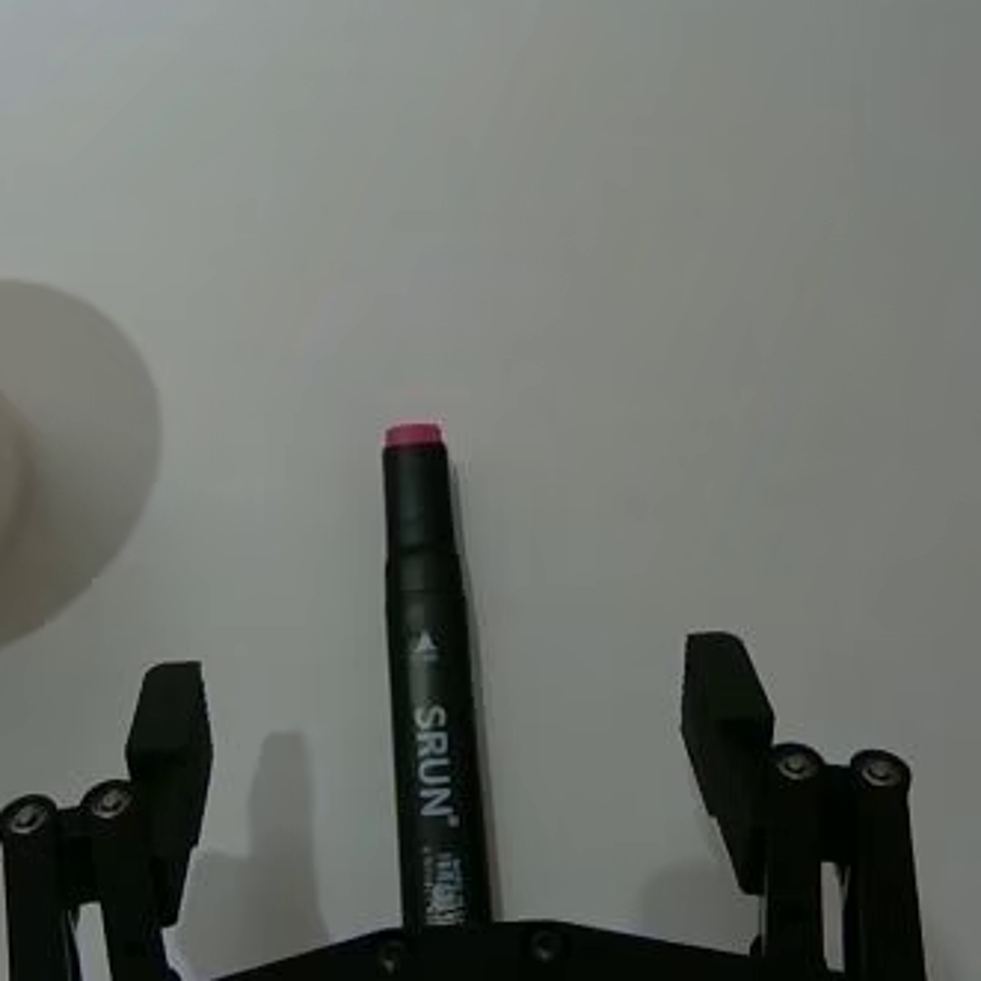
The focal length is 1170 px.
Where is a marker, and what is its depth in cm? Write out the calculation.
Pixel: (428, 620)
Edge pixels: (392, 677), (468, 672)
Span in the image = √((468 - 392)² + (677 - 672)²) = 76 px
Actual span ≈ 1.4 cm
Depth = focal length · actual span / span in the image = 1170 · 1.4 / 76 = 21.6 cm
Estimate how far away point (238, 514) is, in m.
0.251
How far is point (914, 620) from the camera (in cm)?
23.3
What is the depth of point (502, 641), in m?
0.235
